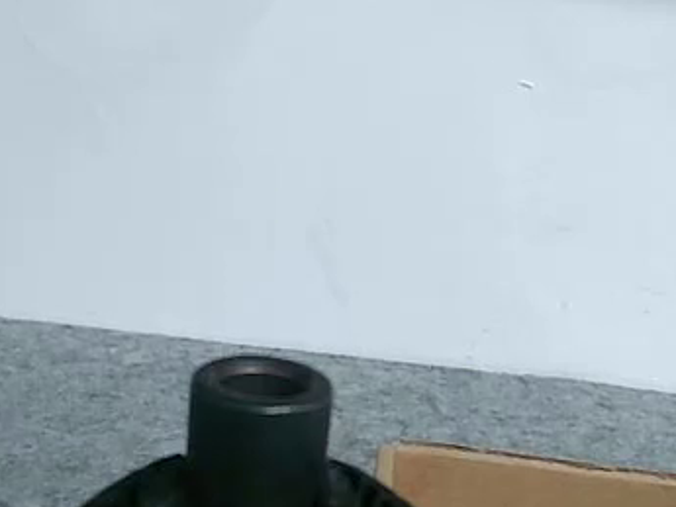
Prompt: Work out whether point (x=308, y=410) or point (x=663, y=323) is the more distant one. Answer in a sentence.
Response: Looking at point (x=308, y=410) and point (x=663, y=323), the one further back is point (x=663, y=323).

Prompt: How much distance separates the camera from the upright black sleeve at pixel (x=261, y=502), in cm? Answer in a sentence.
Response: Measured from the camera, the upright black sleeve at pixel (x=261, y=502) is 11.8 cm away.

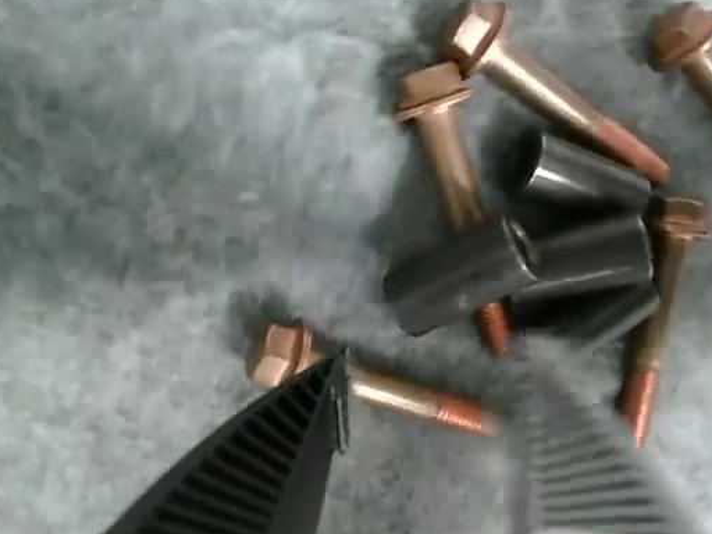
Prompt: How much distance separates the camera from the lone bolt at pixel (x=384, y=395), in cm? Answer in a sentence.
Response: Measured from the camera, the lone bolt at pixel (x=384, y=395) is 15.5 cm away.

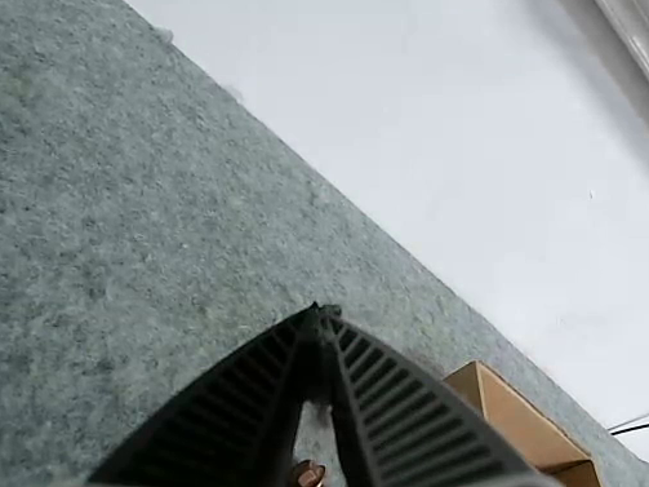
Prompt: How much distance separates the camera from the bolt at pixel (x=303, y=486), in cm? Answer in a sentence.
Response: Measured from the camera, the bolt at pixel (x=303, y=486) is 25.7 cm away.

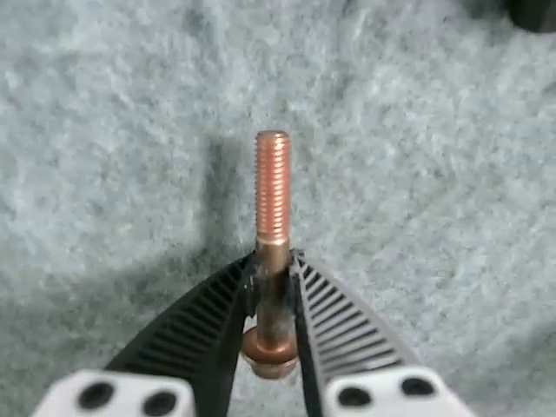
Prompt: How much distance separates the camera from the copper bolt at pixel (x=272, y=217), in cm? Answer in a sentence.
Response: Measured from the camera, the copper bolt at pixel (x=272, y=217) is 11.6 cm away.

